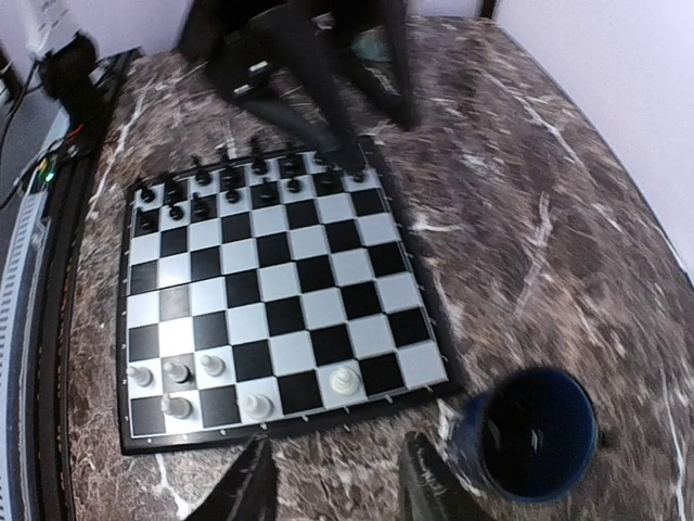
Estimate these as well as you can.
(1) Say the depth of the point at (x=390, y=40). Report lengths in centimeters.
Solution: 14.9 centimetres
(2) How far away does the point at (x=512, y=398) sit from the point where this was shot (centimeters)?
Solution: 25.4 centimetres
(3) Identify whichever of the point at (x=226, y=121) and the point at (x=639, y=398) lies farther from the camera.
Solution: the point at (x=226, y=121)
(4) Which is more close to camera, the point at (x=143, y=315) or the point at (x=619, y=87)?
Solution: the point at (x=143, y=315)
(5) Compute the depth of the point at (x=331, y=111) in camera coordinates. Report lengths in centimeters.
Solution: 13.8 centimetres
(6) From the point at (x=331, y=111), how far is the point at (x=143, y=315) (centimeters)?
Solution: 25.3 centimetres
